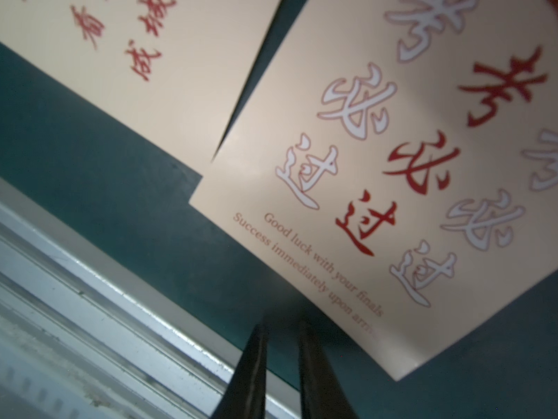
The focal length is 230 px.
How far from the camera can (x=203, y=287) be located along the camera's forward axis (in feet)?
0.331

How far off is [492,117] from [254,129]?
0.217 feet

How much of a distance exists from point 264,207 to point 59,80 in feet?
0.268

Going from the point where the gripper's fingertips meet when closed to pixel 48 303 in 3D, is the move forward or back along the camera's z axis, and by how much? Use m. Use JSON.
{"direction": "forward", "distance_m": 0.022}

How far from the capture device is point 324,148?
7.3 centimetres

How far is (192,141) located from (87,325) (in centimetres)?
11.0

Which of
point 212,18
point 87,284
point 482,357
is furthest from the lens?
point 87,284

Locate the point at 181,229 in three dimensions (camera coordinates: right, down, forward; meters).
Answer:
(-0.039, 0.007, 0.093)

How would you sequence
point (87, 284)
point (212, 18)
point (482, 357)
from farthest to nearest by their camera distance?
point (87, 284) → point (482, 357) → point (212, 18)

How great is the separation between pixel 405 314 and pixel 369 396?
0.044 metres

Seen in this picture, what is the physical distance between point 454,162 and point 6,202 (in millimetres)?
173

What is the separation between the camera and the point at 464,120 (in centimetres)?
6.4

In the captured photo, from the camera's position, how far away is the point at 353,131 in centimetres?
7.0

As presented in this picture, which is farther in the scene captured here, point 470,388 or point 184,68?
point 470,388

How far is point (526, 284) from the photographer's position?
7.7 centimetres

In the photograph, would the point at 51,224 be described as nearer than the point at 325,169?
No

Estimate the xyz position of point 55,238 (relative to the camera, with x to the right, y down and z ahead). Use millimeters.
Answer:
(-100, 12, 103)

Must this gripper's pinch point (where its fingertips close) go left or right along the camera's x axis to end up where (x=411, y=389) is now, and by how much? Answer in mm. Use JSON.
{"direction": "right", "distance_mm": 56}

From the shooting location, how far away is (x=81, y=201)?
0.097m

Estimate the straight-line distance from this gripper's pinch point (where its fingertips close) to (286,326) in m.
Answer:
0.006

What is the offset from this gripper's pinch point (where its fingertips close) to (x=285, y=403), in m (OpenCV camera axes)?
(0.004, 0.036, 0.016)

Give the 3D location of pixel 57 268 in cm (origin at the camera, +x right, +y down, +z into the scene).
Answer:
(-10.4, 2.6, 10.9)

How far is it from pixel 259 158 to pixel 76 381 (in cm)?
15.6

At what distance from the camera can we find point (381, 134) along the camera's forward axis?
6.9 cm

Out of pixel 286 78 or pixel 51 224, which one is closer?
pixel 286 78

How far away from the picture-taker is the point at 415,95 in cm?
6.4

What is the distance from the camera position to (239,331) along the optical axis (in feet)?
0.347
